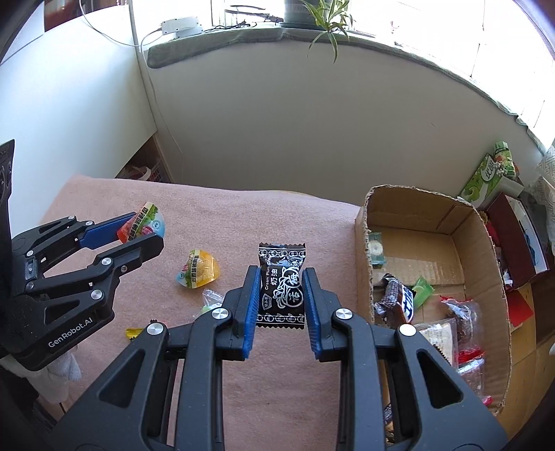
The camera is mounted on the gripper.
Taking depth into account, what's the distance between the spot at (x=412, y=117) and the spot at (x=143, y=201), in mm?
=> Roughly 661 millimeters.
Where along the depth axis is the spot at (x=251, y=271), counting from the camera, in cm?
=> 11.1 centimeters from the camera.
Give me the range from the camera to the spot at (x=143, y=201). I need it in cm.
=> Maybe 26.9 centimeters.
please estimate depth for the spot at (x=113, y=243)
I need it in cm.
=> 22.3 centimeters.
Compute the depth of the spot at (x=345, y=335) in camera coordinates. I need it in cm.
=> I'd estimate 7.0 centimeters.
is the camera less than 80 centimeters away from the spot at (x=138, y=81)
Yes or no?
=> yes
